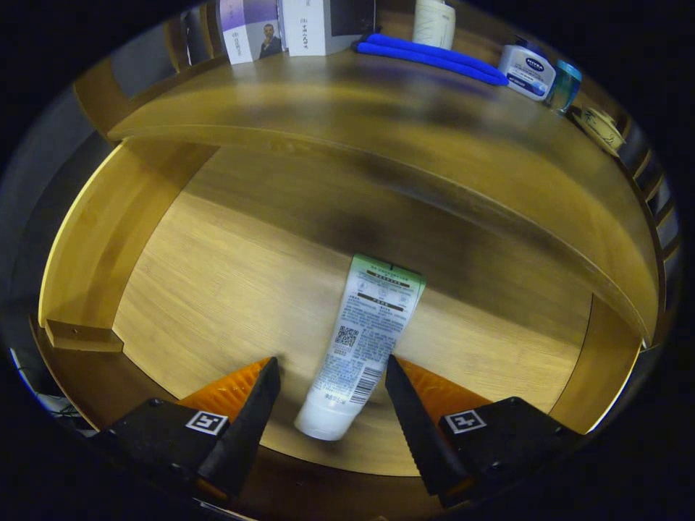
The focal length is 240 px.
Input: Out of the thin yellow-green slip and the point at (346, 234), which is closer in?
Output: This image doesn't seem to have a thin yellow-green slip in it.
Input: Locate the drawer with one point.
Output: (215, 289)
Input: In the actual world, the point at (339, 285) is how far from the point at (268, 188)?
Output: 0.120 m
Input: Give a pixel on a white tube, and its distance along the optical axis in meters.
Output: (363, 340), 0.143 m
